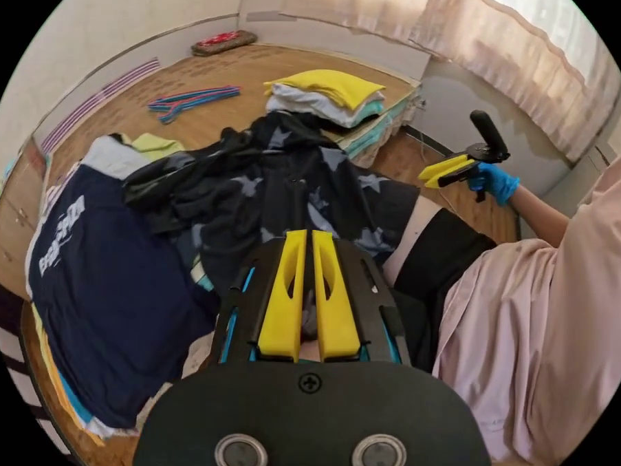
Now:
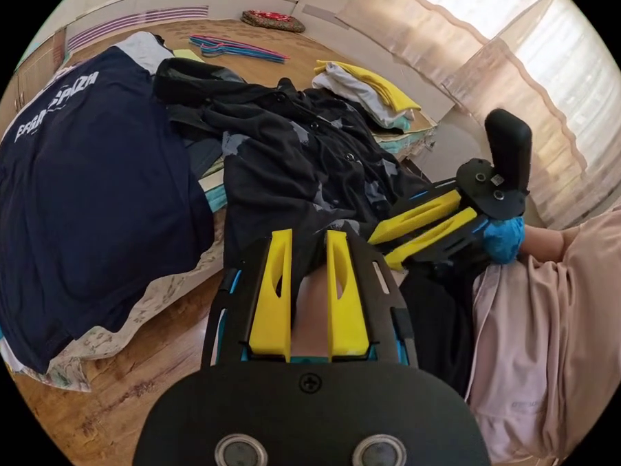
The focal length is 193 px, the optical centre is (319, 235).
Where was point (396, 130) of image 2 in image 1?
[369, 118]
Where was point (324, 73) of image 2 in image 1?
[274, 96]
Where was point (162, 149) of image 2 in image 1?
[157, 258]
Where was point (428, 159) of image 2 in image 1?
[424, 118]
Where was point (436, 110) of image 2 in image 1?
[414, 68]
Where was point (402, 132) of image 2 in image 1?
[377, 115]
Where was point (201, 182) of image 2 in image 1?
[192, 273]
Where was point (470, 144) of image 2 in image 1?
[461, 89]
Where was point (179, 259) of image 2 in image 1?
[201, 327]
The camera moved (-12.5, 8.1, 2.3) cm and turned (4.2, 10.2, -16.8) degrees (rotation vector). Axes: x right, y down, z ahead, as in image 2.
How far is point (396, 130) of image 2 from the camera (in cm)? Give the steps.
Match in image 1: (369, 118)
Lens distortion: too large to triangulate
Depth ≈ 69.4 cm
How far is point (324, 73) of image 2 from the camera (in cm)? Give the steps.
Match in image 1: (274, 96)
Lens distortion: too large to triangulate
Depth ≈ 50.8 cm
